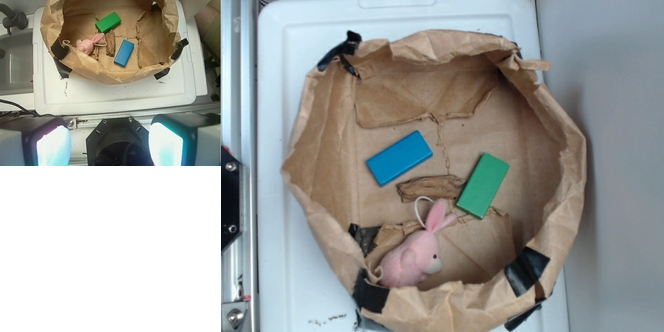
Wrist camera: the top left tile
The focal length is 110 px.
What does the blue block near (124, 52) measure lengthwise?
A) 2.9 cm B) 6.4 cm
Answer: B) 6.4 cm
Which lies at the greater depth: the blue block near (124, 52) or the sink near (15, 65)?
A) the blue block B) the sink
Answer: B) the sink
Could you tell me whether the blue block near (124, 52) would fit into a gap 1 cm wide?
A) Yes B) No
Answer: B) No
